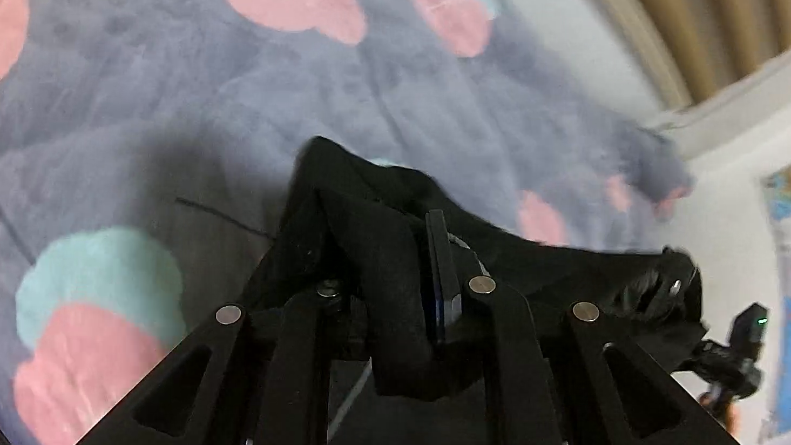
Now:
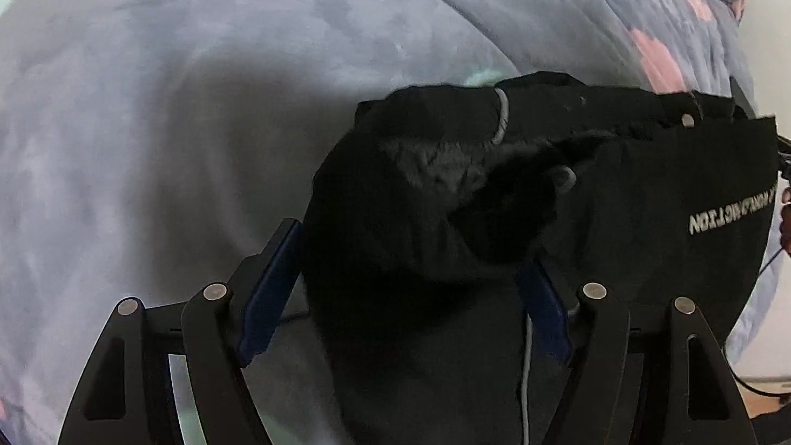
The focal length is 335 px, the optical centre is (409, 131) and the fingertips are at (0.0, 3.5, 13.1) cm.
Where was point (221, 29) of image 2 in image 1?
[270, 68]
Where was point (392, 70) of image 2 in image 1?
[337, 134]
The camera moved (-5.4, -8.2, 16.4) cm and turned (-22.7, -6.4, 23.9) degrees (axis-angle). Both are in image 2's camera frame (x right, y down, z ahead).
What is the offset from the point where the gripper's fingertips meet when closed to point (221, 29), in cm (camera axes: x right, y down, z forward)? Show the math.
In image 1: (270, 68)
Lens distortion: too large to triangulate
Depth by eye ≈ 17.7 cm
Right of the camera ≈ -11.6 cm
Down from the camera ≈ -6.3 cm
Offset = (right, down, depth) - fingertips = (-11.6, -6.3, 17.7) - (0.0, 3.5, 13.1) = (-11.6, -9.8, 4.6) cm
Between the fingers? no
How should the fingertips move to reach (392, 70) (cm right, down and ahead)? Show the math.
In image 1: (337, 134)
Lens distortion: small
Without the rotation = (337, 134) rotated by (22.7, 6.4, -23.9) degrees = (351, 23)
Parallax in y = 23 - 70 = -47 px
Pixels from centre = 23 - 131 = -108 px
Depth = (focal length × move down - pixels from centre × move ahead) / parallax = (335 × (-8.2) - (-108) × 16.4) / (-47) = (-2747 - (-1771.2)) / (-47) = -975.8 / (-47) = 20.8 cm
Right of the camera = (x - centre x) × depth / focal length = (392 - 409) × 20.8 / 335 = -1.1 cm
Down from the camera = (y - centre y) × depth / focal length = (70 - 131) × 20.8 / 335 = -3.8 cm
Offset = (right, down, depth) - fingertips = (-1.1, -3.8, 20.8) - (0.0, 3.5, 13.1) = (-1.1, -7.3, 7.7) cm
Between the fingers? no
